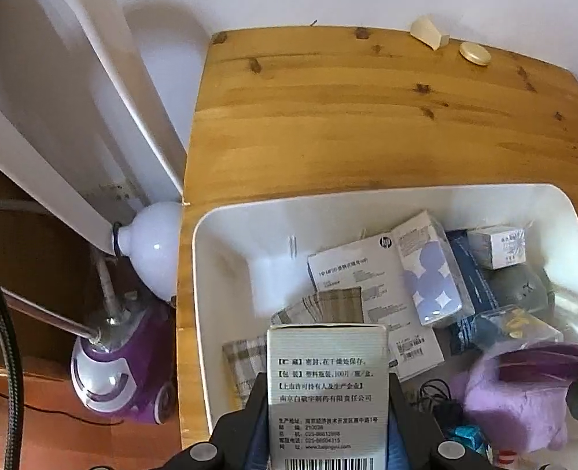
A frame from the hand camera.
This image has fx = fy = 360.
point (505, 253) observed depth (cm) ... 25.4
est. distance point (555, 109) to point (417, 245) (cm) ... 37.6
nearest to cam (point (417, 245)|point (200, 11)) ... point (417, 245)
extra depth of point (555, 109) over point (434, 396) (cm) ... 16.3
